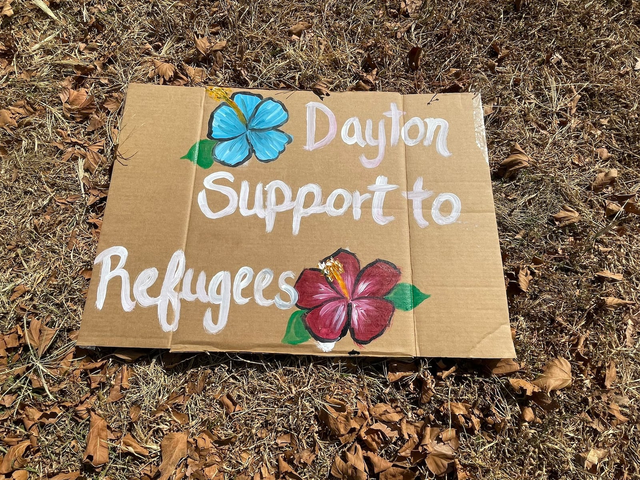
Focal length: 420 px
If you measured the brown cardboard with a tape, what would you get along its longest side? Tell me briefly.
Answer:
Maybe 75 centimetres.
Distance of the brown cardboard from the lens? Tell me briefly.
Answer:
Close to 81 centimetres.
